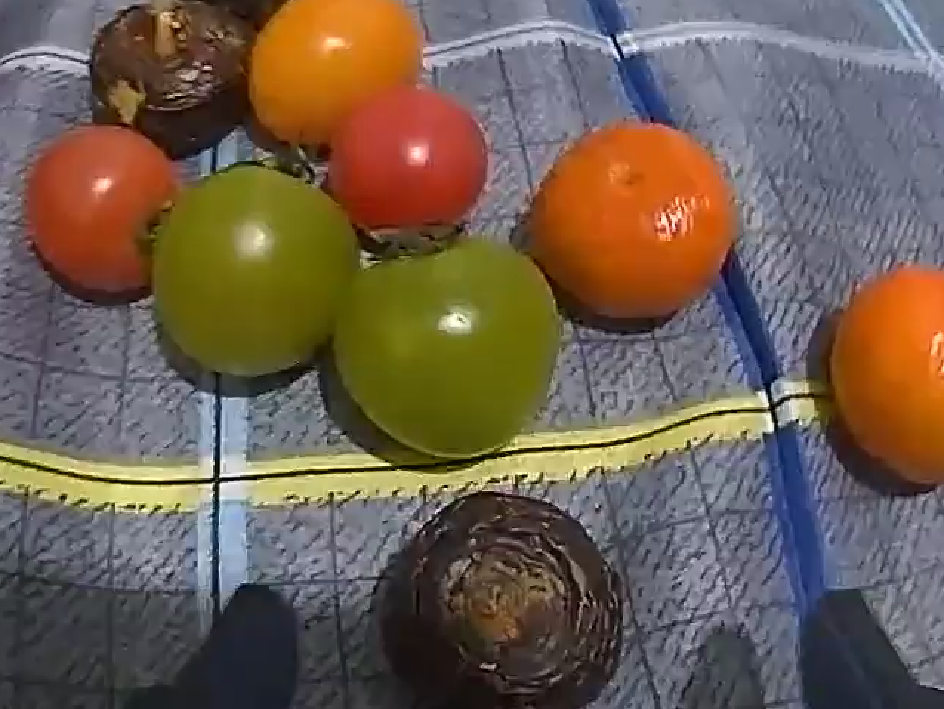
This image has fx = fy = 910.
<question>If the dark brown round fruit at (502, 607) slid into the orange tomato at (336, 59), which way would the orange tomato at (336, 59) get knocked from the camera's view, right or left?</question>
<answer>Left</answer>
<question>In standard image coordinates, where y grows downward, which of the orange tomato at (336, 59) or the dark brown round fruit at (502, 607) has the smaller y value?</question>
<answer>The orange tomato</answer>
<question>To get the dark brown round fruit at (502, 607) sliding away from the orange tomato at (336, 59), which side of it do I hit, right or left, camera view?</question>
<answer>Left</answer>
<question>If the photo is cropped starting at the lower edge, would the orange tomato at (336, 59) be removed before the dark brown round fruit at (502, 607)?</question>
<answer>No</answer>
